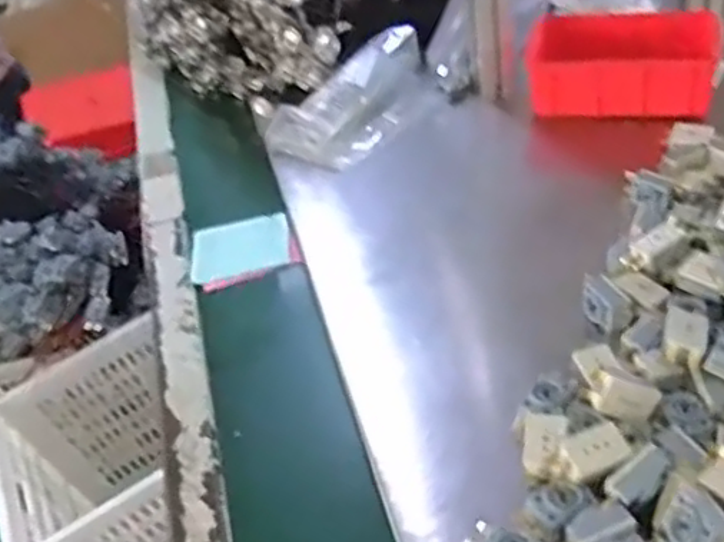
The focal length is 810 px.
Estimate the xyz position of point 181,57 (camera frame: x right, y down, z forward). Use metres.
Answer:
(-0.227, -0.270, 1.100)

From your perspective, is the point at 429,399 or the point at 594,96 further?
the point at 429,399

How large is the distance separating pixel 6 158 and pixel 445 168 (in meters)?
0.879

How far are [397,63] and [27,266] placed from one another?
77.9cm

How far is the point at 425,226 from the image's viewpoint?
3.696 feet

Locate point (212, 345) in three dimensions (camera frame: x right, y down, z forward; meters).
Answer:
(-0.125, 0.064, 0.704)

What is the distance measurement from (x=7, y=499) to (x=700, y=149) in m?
1.063

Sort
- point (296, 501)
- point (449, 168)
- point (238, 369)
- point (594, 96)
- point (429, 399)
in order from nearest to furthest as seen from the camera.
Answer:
point (296, 501) < point (238, 369) < point (594, 96) < point (449, 168) < point (429, 399)

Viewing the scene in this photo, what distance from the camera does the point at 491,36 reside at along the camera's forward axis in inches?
36.36

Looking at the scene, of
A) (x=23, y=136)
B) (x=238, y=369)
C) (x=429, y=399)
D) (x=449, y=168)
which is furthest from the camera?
(x=23, y=136)

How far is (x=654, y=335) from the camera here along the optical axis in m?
0.572

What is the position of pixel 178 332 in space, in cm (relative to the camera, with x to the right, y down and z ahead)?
(-15.6, 5.4, 71.9)

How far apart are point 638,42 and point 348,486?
2.071 feet

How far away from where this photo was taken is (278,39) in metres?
0.993

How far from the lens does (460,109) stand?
3.231 ft

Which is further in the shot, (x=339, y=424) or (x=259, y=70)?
(x=259, y=70)

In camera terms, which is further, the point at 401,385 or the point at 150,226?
the point at 401,385

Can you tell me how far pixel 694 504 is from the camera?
0.415 m

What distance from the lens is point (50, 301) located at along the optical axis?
145.1cm

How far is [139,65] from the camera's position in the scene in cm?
120.7

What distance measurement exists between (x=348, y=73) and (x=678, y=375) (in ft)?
1.818

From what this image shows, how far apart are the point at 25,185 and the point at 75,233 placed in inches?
5.39

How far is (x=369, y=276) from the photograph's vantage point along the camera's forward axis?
1190 mm
